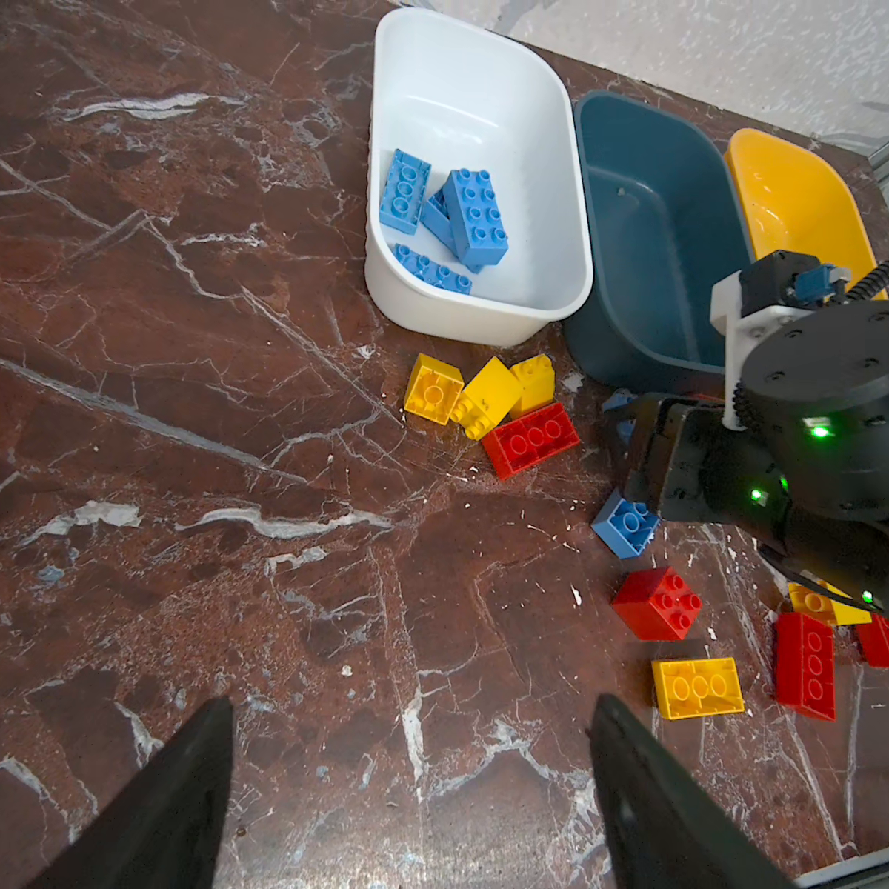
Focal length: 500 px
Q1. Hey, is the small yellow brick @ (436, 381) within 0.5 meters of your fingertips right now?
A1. Yes.

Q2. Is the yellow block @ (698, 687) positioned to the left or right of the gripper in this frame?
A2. Right.

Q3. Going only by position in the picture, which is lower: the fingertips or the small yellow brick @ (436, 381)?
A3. The fingertips.

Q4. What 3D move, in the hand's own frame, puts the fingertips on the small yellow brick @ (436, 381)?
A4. Right: 1.8 centimeters, down: 3.0 centimeters, forward: 25.5 centimeters.

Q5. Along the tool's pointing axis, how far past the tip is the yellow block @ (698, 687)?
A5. 16.7 centimeters.

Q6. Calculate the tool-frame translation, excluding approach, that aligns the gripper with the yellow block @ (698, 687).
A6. Right: 19.5 centimeters, down: 20.2 centimeters.

